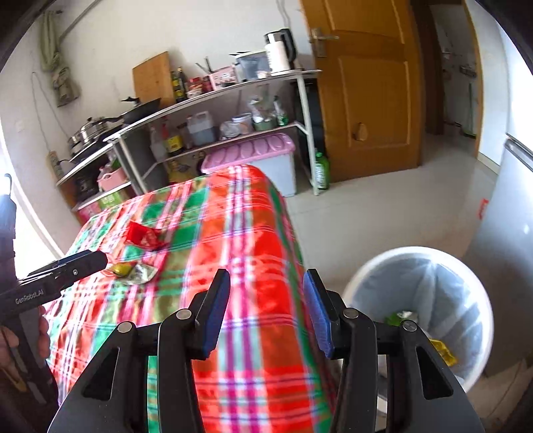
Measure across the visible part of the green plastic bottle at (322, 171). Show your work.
True span ≈ 22.6 cm
Edge pixels: (321, 152), (323, 190)
Span in pixels = √((323 - 321)² + (190 - 152)²) = 38 px
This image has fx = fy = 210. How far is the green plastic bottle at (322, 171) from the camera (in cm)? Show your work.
Depth = focal length · true span / span in pixels = 210 · 22.6 / 38 = 124.9 cm
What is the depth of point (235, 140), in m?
1.286
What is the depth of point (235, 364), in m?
0.155
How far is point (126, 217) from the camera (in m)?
0.422
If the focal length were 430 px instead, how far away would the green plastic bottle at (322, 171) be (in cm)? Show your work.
Depth = focal length · true span / span in pixels = 430 · 22.6 / 38 = 255.7 cm
